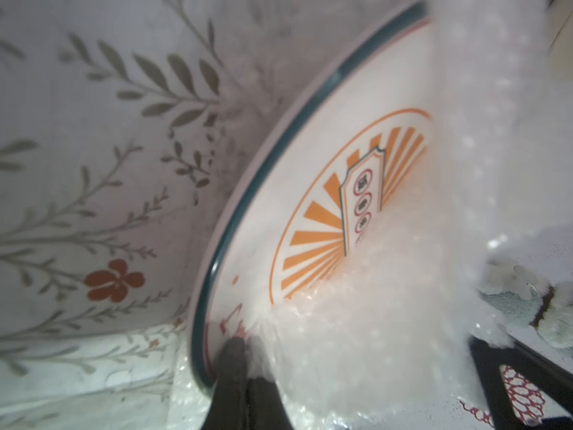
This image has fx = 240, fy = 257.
How far into the scene is the tablecloth at (35, 149), counting from the camera?
Answer:
roughly 4.2 cm
Measured from the camera, is the half-bared sunburst plate at (314, 208) farther than pixel (261, 369)? (yes/no)
Answer:
yes
What's the as-the-crow-flies distance from pixel (213, 318) to the half-bared sunburst plate at (314, 208)?
Answer:
roughly 5.5 cm
Tell me the distance between the camera and pixel (331, 218).
Answer:
roughly 11.0 cm
Give me the depth of pixel (213, 318).
Answer:
roughly 8.4 cm
Distance of pixel (189, 326) from the lens?
Answer:
roughly 8.0 cm
What's farther from the viewpoint: pixel (368, 135) or pixel (164, 254)?
Answer:
pixel (368, 135)
Measure the straight-line distance from pixel (331, 218) to the tablecloth at (35, 149).
Answer:
roughly 9.9 cm
